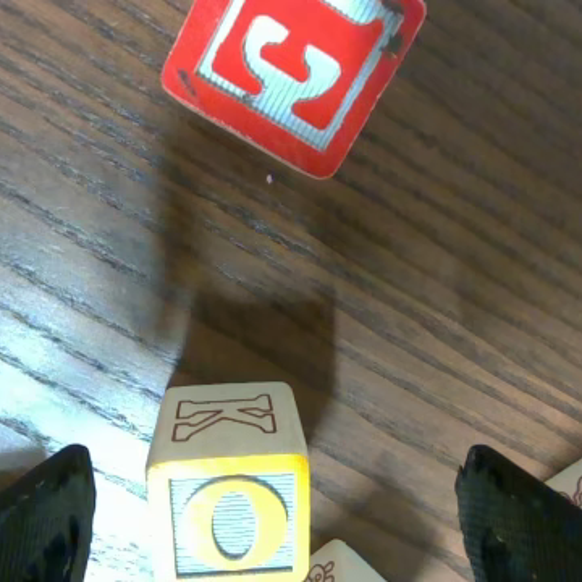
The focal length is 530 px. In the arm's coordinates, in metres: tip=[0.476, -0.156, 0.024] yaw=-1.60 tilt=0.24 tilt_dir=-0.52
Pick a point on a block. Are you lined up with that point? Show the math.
Block: pixel (227, 463)
Going straight down, the gripper lands at: (266, 478)
Error right in the picture ≈ -0.007 m
Error up in the picture ≈ 0.004 m
Picture right, in the arm's axes = (cos(yaw), sin(yaw)) = (cos(-1.60), sin(-1.60)) = (-0.029, -1.000)
Picture up, in the arm's axes = (-sin(yaw), cos(yaw)) = (1.000, -0.029)
Move = error right × picture right + error up × picture up = -0.007 × (-0.029, -1.000) + 0.004 × (1.000, -0.029) = (0.004, 0.007) m
New position = tip + move = (0.476, -0.156) + (0.004, 0.007) = (0.480, -0.149) m
Length of the move = √(0.004² + 0.007²) = 0.008 m
Lined up (within 0.02 m)? 0.008 < 0.02, so yes
